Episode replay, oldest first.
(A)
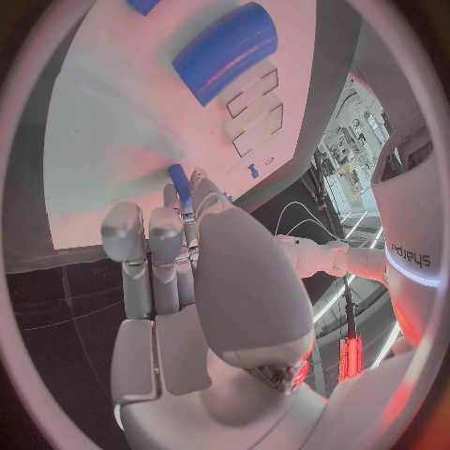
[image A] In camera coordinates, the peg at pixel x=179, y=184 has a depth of 13 cm.
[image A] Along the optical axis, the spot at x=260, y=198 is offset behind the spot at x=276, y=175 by 17 cm.
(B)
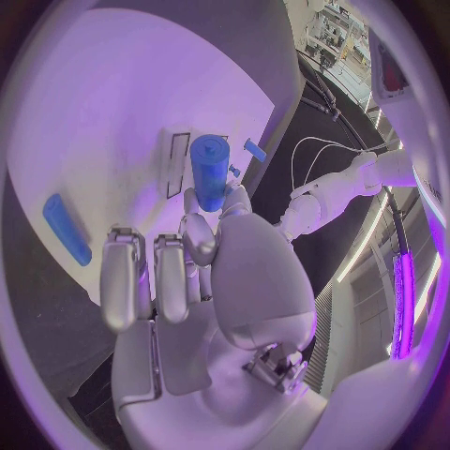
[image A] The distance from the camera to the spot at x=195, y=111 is 10 cm.
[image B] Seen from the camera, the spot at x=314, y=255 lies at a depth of 86 cm.
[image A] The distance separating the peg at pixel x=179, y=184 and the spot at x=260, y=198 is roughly 48 cm.
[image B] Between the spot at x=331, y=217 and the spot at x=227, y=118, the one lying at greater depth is the spot at x=331, y=217.
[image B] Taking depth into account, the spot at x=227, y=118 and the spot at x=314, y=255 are 110 cm apart.
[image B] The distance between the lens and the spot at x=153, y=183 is 11 cm.
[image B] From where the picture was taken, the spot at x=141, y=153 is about 8 cm away.
